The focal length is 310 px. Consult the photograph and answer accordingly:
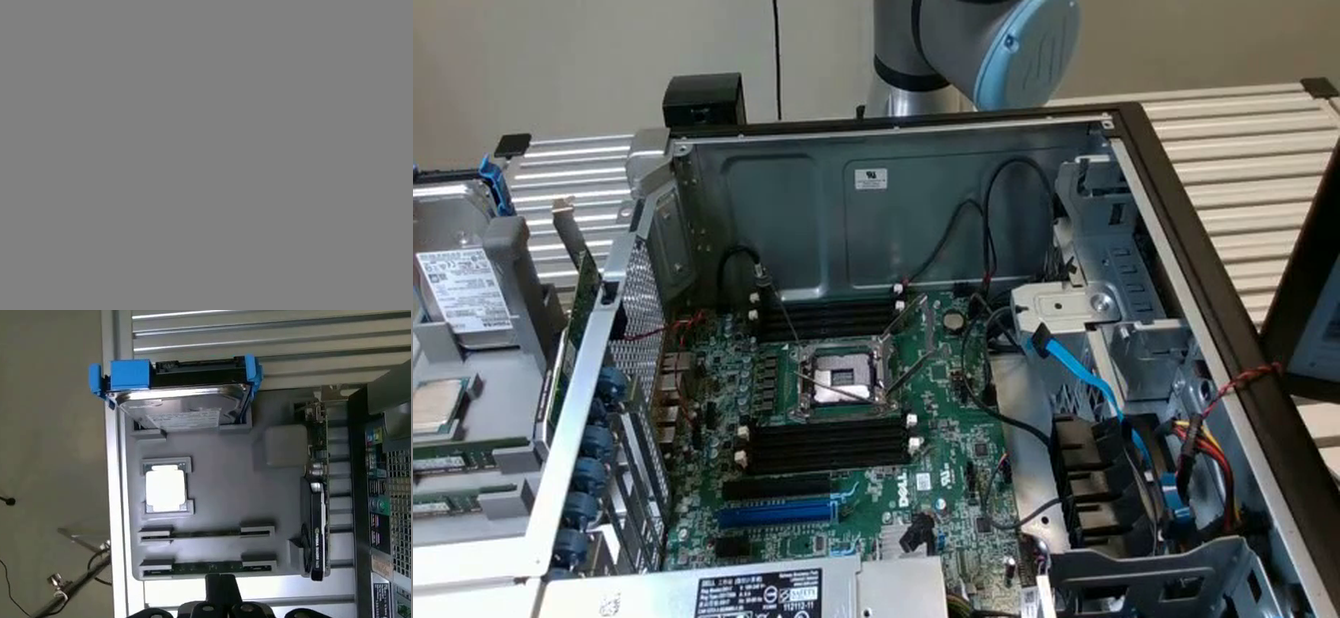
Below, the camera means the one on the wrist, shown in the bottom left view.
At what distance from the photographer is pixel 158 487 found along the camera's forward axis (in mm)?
338

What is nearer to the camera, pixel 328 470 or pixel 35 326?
pixel 328 470

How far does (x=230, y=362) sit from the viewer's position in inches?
8.06

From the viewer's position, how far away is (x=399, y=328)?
14.06 inches

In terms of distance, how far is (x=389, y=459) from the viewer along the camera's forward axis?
11.58 inches

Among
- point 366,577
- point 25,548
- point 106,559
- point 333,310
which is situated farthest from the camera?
point 25,548

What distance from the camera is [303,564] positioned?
0.31m

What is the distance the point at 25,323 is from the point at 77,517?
0.84m

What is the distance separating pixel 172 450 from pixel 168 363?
15.5cm

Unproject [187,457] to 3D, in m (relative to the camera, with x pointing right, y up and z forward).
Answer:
(-0.020, 0.007, 0.343)

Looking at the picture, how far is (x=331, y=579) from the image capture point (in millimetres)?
347

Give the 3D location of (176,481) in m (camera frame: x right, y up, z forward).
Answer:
(-0.032, -0.019, 0.338)

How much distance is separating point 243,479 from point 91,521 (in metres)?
1.02

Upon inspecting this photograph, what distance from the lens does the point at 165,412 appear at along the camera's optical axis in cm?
25.5

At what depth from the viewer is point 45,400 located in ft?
4.13

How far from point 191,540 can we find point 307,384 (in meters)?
0.22

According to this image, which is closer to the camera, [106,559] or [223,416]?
[223,416]

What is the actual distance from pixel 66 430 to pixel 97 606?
71.6cm

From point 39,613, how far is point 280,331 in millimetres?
509

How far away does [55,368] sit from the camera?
126.5cm

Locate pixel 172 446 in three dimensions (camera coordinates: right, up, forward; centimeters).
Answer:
(-3.8, 2.0, 35.4)

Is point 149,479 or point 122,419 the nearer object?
point 149,479

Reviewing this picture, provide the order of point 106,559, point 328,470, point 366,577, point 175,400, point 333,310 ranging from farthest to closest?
point 106,559 → point 333,310 → point 366,577 → point 328,470 → point 175,400
